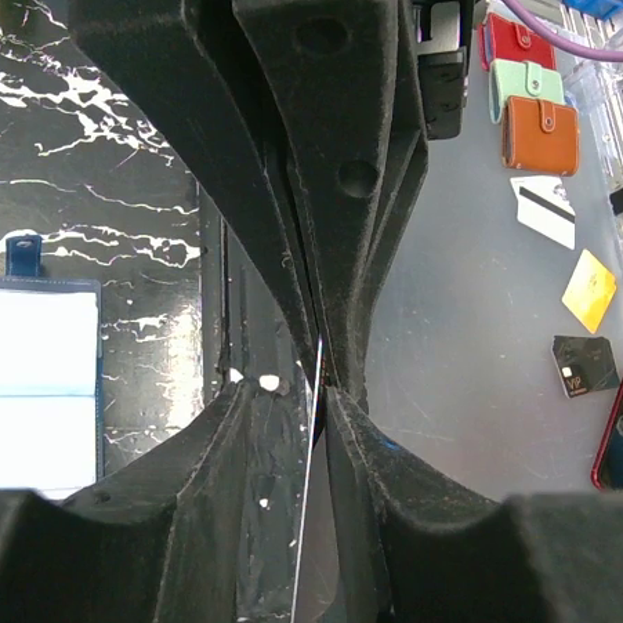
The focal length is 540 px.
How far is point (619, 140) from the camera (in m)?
0.727
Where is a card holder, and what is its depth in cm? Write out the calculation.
Position in the image: (540, 129)
Opposite edges: (537, 170), (546, 100)
Size in the image = sqrt((546 - 537)^2 + (170 - 100)^2) = 71 px
Real size ≈ 8.3 cm
Distance = focal length * real size / size in the image = 540 * 8.3 / 71 = 63.1 cm
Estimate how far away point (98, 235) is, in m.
0.405
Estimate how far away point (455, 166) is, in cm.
58.3
